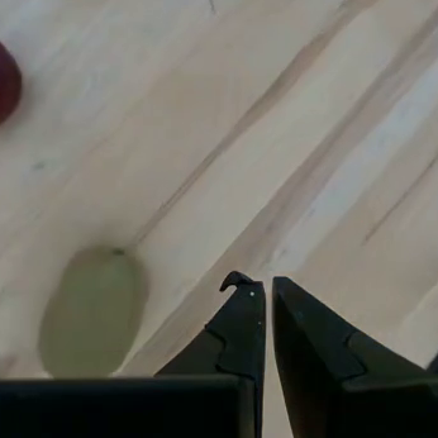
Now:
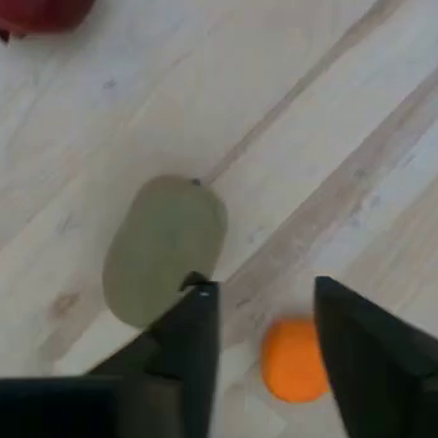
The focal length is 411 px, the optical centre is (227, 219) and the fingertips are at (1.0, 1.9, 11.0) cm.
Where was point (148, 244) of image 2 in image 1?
[78, 310]
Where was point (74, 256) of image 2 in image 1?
[9, 324]
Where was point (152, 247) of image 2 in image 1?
[81, 312]
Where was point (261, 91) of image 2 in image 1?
[177, 164]
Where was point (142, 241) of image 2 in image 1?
[73, 307]
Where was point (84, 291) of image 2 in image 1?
[20, 354]
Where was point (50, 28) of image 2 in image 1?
out of view
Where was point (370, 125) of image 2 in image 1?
[274, 187]
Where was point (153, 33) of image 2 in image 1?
[78, 119]
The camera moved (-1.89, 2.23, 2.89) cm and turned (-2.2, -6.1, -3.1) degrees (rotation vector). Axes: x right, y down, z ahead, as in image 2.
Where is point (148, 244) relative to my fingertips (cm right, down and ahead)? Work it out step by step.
Match in image 1: (78, 310)
Lens distortion: small
Corrected for the turn = (78, 310) rotated by (2.2, 6.1, 3.1) degrees = (123, 284)
Disparity in y = 284 − 244 = 40 px
Pixels from centre = 284 − 219 = 65 px
Depth = (focal length × move down − pixels from centre × move ahead) ÷ disparity = (411 × 2.23 − 65 × 2.89) ÷ 40 = (916.53 − 187.85) ÷ 40 = 728.68 ÷ 40 = 18.2 cm
Right of the camera = (x − centre x) × depth ÷ focal length = (148 − 227) × 18.2 ÷ 411 = -3.5 cm
Down from the camera = (y − centre y) × depth ÷ focal length = (244 − 219) × 18.2 ÷ 411 = 1.1 cm
Offset = (right, down, depth) − fingertips = (-3.5, 1.1, 18.2) − (1.0, 1.9, 11.0) = (-4.5, -0.8, 7.2) cm
Between the fingers? no
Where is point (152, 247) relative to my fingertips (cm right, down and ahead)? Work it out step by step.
Match in image 1: (81, 312)
Lens distortion: small
Corrected for the turn = (81, 312) rotated by (2.2, 6.1, 3.1) degrees = (125, 286)
Disparity in y = 286 − 247 = 39 px
Pixels from centre = 286 − 219 = 67 px
Depth = (focal length × move down − pixels from centre × move ahead) ÷ disparity = (411 × 2.23 − 67 × 2.89) ÷ 39 = (916.53 − 193.63) ÷ 39 = 722.9 ÷ 39 = 18.5 cm
Right of the camera = (x − centre x) × depth ÷ focal length = (152 − 227) × 18.5 ÷ 411 = -3.4 cm
Down from the camera = (y − centre y) × depth ÷ focal length = (247 − 219) × 18.5 ÷ 411 = 1.3 cm
Offset = (right, down, depth) − fingertips = (-3.4, 1.3, 18.5) − (1.0, 1.9, 11.0) = (-4.4, -0.6, 7.5) cm
Between the fingers? no
